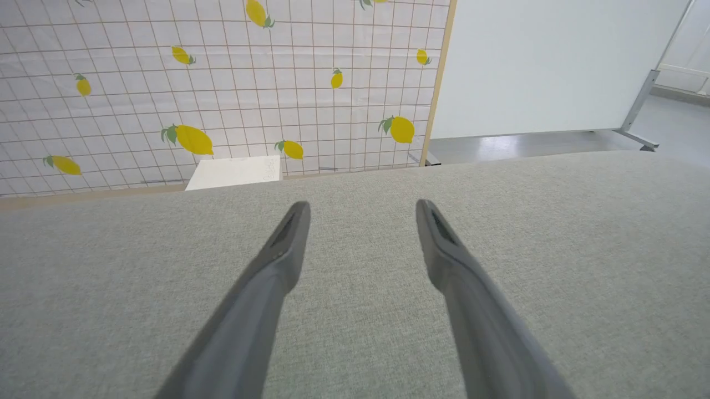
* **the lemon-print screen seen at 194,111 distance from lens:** 27 inches
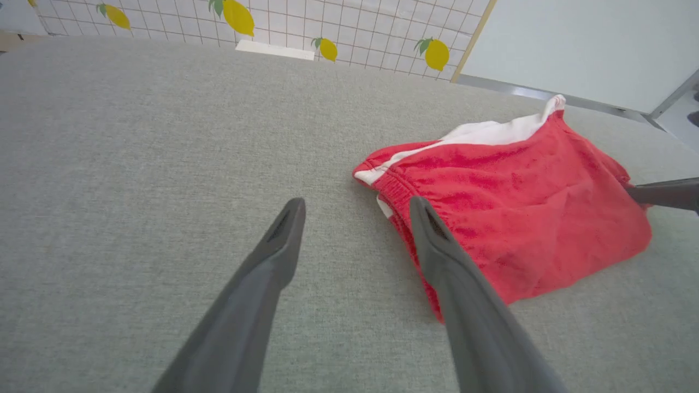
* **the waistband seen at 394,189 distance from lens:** 7 inches
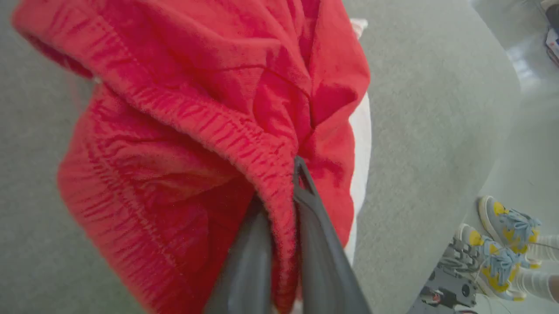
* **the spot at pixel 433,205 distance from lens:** 7 inches
